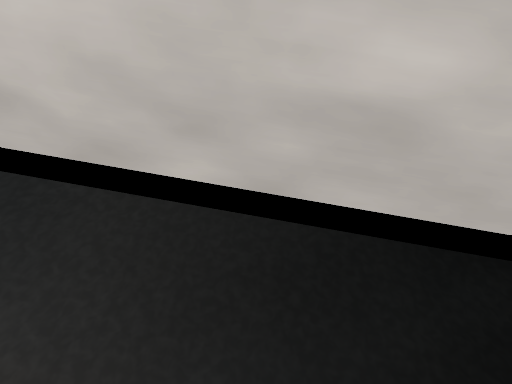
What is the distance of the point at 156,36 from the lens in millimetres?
1374

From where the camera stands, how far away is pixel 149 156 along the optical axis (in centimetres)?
188.1

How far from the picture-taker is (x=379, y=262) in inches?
61.81

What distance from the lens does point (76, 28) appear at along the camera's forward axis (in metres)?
1.404

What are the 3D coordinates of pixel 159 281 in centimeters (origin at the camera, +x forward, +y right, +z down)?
(141.1, -41.6, 38.6)

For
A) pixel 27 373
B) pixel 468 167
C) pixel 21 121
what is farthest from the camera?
pixel 21 121

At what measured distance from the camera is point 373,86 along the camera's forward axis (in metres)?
1.380

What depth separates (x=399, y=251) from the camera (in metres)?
1.624

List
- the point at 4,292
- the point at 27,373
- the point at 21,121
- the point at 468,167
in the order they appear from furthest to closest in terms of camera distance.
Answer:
the point at 21,121, the point at 468,167, the point at 4,292, the point at 27,373

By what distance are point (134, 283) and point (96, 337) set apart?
0.241m

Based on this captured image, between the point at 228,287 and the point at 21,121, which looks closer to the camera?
the point at 228,287

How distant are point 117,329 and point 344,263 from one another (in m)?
1.014

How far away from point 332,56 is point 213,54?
1.627 feet

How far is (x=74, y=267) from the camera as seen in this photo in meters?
1.423

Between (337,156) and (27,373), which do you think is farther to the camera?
(337,156)

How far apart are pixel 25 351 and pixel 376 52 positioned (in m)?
1.725

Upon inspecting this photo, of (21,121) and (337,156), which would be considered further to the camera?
(21,121)

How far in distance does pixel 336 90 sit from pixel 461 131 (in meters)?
0.597

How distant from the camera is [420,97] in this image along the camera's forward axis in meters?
1.382

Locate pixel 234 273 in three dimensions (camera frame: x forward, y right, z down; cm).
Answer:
(146.7, -9.6, 36.5)

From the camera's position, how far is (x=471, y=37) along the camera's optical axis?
119.2 centimetres

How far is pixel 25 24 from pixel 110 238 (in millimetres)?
1009

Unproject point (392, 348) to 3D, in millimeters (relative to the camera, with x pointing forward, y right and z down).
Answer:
(1297, 541, 621)
